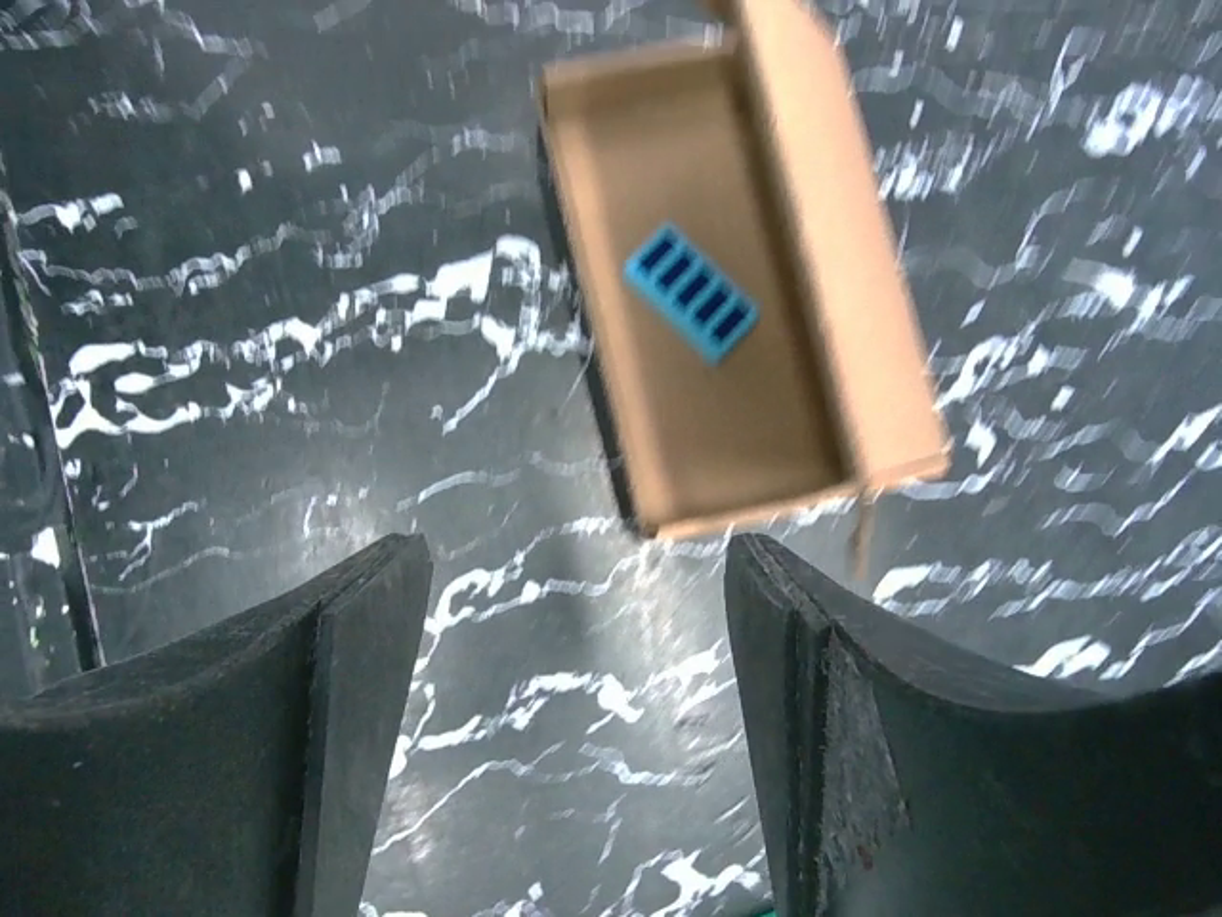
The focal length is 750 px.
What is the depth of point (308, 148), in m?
0.33
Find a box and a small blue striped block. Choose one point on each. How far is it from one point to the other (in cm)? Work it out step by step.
Box: at (732, 142), depth: about 34.8 cm
Small blue striped block: at (669, 268), depth: about 33.0 cm
Difference across the image: about 7.1 cm
Depth difference = 34.8 - 33.0 = 1.8 cm
Distance = sqrt(difference across the image^2 + depth difference^2) = sqrt(7.1^2 + 1.8^2) = 7.3 cm
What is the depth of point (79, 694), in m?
0.07
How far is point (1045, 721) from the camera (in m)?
0.05
